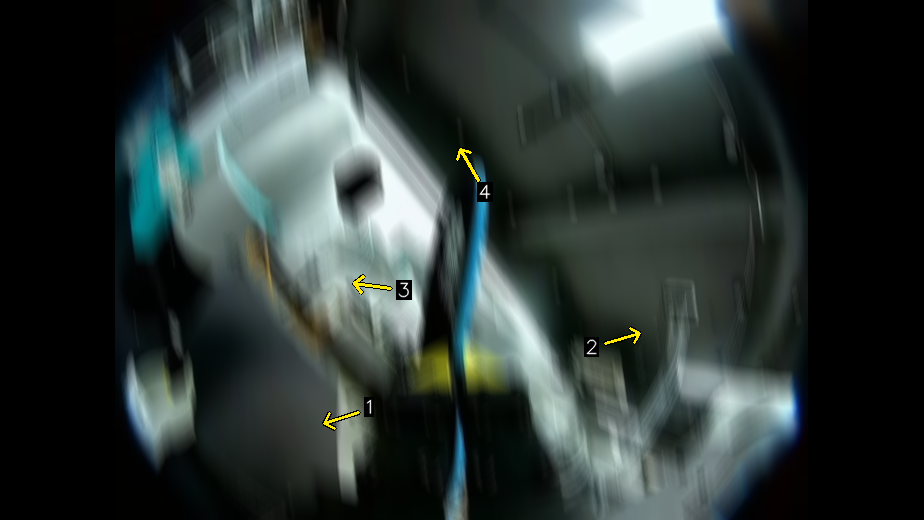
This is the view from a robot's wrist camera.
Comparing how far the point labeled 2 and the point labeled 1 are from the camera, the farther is the point labeled 2.
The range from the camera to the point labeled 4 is 10.0 feet.
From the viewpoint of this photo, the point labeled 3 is 9.4 feet away.
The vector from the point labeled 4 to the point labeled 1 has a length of 11.2 feet.
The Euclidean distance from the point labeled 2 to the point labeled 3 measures 13.4 feet.
